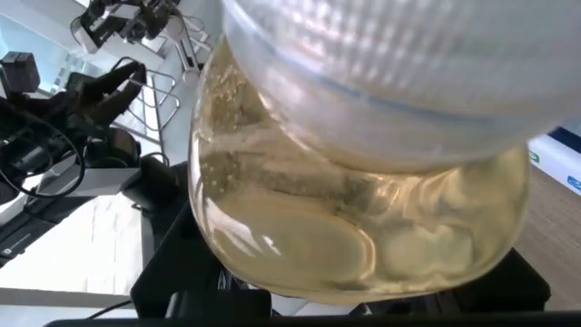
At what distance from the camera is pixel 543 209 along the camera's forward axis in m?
0.30

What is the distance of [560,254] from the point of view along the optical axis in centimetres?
27.6

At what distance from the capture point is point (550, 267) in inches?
10.89

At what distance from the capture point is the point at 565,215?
28.4 centimetres

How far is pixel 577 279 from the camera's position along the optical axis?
26.3cm

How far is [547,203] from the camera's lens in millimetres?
295

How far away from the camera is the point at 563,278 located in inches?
10.57

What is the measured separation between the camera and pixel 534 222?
0.30 metres

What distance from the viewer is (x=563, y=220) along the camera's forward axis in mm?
284
